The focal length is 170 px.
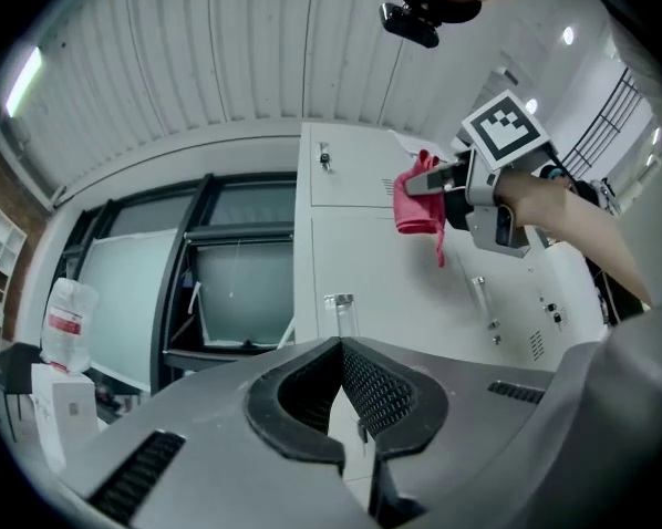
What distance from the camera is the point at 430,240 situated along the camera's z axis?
11.96 inches

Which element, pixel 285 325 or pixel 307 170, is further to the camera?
pixel 285 325

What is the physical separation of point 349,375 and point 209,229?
4.401 ft

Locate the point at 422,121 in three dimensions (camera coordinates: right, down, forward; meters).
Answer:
(0.913, -1.430, 1.206)

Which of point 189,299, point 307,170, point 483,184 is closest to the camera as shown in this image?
point 483,184

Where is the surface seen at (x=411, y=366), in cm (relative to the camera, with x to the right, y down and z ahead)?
(3.5, 4.6, 6.4)

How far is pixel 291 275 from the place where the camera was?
1.142 m

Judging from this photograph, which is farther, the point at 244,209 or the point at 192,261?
the point at 244,209

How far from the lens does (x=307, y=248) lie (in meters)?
0.271

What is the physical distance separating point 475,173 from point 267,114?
1766 mm

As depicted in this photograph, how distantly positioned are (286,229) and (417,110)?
65.95 inches

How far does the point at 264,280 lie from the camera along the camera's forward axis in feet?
3.678

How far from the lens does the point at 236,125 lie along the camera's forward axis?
1116mm

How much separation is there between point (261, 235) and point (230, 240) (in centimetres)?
24.0

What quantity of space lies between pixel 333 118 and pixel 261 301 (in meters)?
1.687

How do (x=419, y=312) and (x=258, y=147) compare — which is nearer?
(x=419, y=312)

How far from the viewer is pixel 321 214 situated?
0.305m

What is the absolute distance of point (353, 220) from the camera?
30.5 centimetres

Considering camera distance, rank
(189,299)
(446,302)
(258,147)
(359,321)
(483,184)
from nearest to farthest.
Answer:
1. (483,184)
2. (359,321)
3. (446,302)
4. (189,299)
5. (258,147)

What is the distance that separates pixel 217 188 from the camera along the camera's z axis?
4.579 ft

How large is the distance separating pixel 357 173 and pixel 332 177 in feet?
0.219

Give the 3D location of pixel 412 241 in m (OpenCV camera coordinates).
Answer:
(0.156, -0.042, 0.298)

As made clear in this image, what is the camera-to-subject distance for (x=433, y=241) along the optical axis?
0.303m
